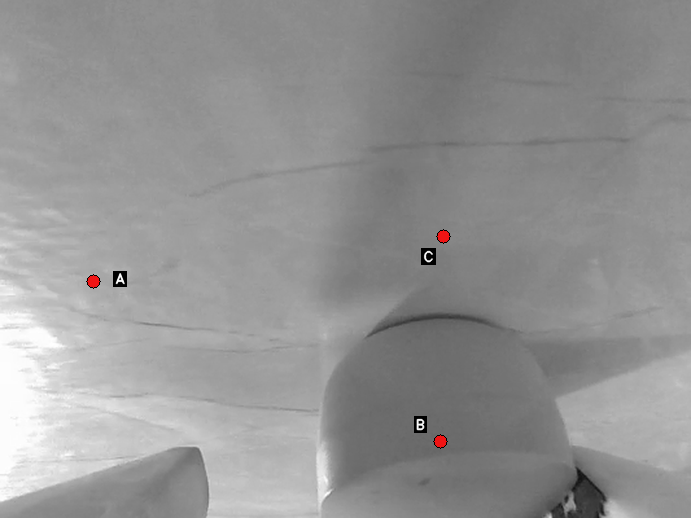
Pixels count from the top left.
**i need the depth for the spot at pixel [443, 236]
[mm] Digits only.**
66

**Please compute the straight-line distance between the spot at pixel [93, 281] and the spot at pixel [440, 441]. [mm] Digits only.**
52

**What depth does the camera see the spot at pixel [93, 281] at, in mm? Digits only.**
71

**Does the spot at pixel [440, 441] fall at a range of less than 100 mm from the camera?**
Yes

